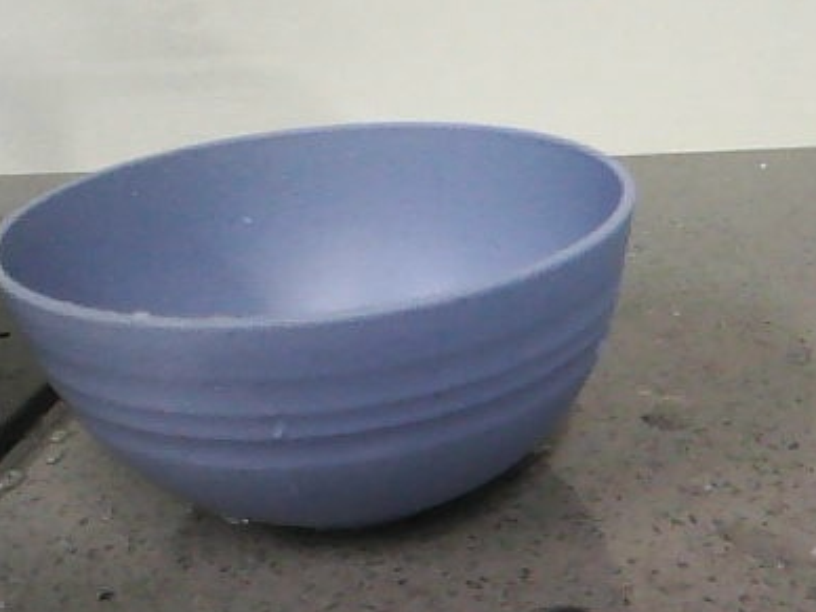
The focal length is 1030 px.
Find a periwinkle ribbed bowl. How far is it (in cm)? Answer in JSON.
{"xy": [320, 327], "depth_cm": 18.3}
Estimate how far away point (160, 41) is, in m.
0.541
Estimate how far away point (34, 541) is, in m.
0.255
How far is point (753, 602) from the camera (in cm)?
22.1
